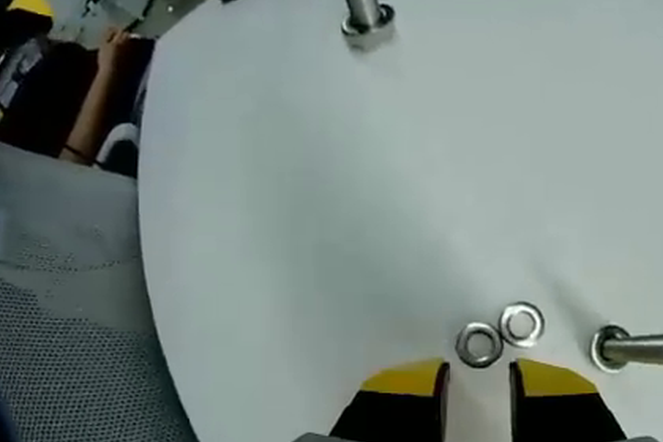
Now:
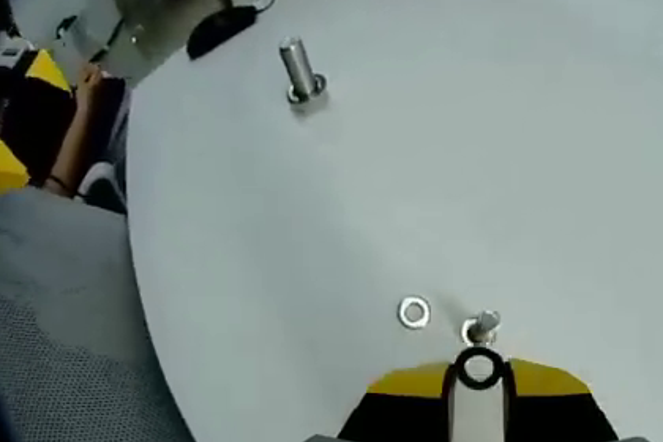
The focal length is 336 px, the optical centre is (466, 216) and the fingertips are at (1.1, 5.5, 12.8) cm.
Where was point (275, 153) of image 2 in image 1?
[323, 96]
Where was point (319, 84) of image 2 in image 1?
[385, 15]
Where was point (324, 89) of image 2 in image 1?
[390, 21]
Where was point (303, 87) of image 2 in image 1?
[364, 16]
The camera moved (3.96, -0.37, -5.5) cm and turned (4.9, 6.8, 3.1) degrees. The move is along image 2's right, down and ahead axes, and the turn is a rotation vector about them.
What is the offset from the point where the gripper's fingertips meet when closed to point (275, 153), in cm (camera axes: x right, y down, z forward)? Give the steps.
In image 1: (323, 96)
Lens distortion: too large to triangulate
Depth by eye ≈ 23.4 cm
Right of the camera ≈ -15.3 cm
Down from the camera ≈ -5.0 cm
Offset = (right, down, depth) - fingertips = (-15.3, -5.0, 23.4) - (1.1, 5.5, 12.8) = (-16.4, -10.5, 10.6) cm
If I closed now, would that point be between the fingertips? no
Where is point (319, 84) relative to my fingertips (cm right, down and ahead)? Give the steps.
In image 1: (385, 15)
Lens distortion: too large to triangulate
Depth by eye ≈ 24.8 cm
Right of the camera ≈ -12.4 cm
Down from the camera ≈ -11.2 cm
Offset = (right, down, depth) - fingertips = (-12.4, -11.2, 24.8) - (1.1, 5.5, 12.8) = (-13.5, -16.7, 12.0) cm
If I closed now, would that point be between the fingertips? no
